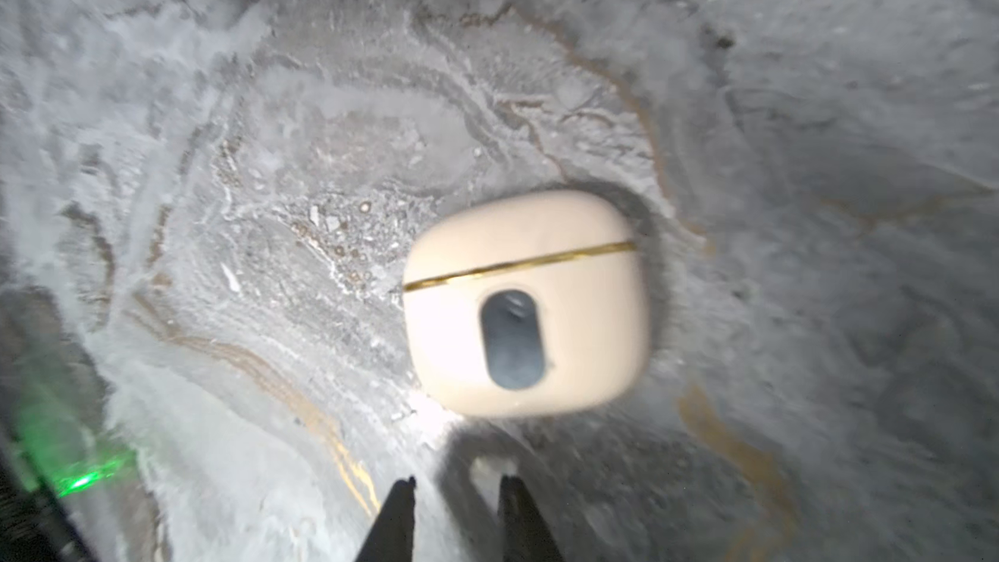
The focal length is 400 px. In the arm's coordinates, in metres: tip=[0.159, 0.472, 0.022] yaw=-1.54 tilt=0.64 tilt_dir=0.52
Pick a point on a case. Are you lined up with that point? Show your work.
Case: pixel (525, 305)
Going straight down, the gripper lands at: (468, 481)
Offset right in the picture ≈ 0.020 m
Offset up in the picture ≈ 0.042 m
Picture right, in the arm's axes = (cos(yaw), sin(yaw)) = (cos(-1.54), sin(-1.54)) = (0.031, -1.000)
Picture up, in the arm's axes = (-sin(yaw), cos(yaw)) = (1.000, 0.031)
Move = offset right * picture right + offset up * picture up = 0.020 * (0.031, -1.000) + 0.042 * (1.000, 0.031) = (0.043, -0.019) m
Goal = tip + move = (0.159, 0.472) + (0.043, -0.019) = (0.202, 0.453) m
Distance to move = sqrt(0.043^2 + (-0.019)^2) = 0.047 m
Lined up (within 0.02 m)? 0.047 >= 0.02, so no
